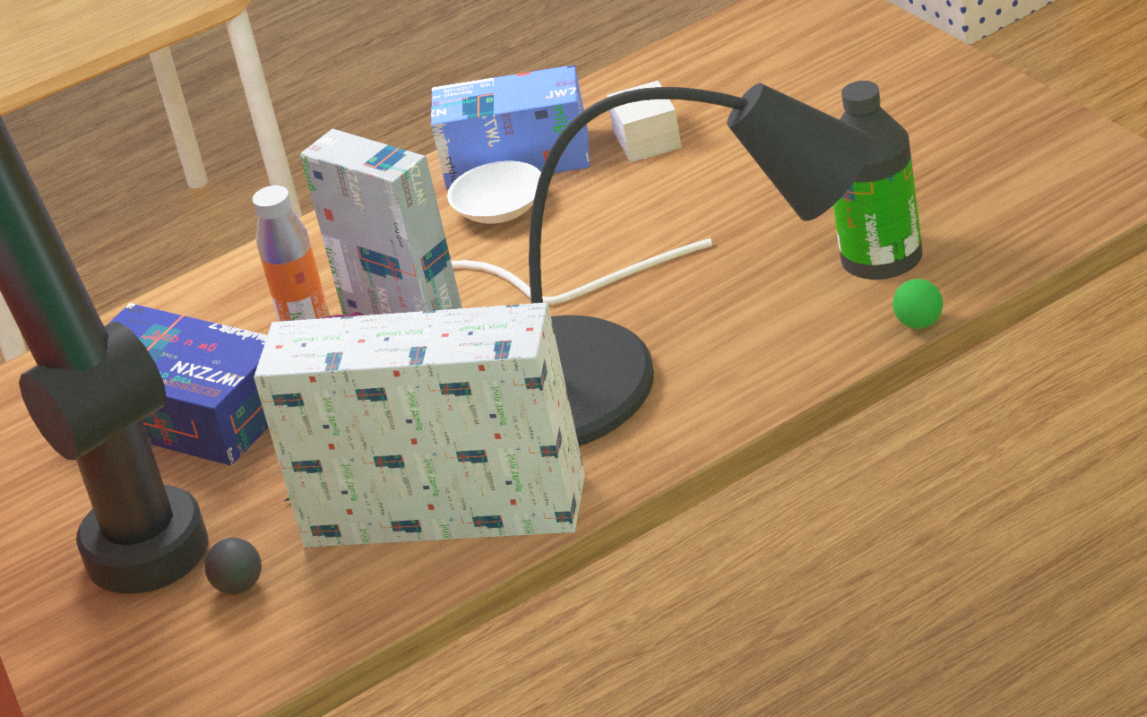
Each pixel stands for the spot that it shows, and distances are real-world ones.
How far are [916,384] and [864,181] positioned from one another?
1064 mm

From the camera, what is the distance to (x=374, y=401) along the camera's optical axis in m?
2.15

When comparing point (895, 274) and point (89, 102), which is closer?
point (895, 274)

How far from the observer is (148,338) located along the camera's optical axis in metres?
2.40

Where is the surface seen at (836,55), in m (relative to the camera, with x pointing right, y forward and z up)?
(0.242, 2.690, 0.279)

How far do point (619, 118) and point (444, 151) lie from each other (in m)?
0.16

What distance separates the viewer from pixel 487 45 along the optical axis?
4.17 metres

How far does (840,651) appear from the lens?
3041mm

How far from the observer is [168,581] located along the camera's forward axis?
2.23 metres

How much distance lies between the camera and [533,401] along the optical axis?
2131 millimetres

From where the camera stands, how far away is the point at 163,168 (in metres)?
4.05

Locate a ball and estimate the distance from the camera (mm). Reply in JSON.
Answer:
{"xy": [918, 304], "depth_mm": 2308}

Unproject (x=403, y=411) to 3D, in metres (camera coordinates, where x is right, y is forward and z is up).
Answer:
(-0.125, 2.150, -0.039)

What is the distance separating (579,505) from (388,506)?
0.14m

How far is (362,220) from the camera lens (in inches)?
91.70

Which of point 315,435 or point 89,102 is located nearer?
point 315,435

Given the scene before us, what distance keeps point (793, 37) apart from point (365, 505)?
2.474 ft

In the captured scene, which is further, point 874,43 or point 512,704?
point 512,704
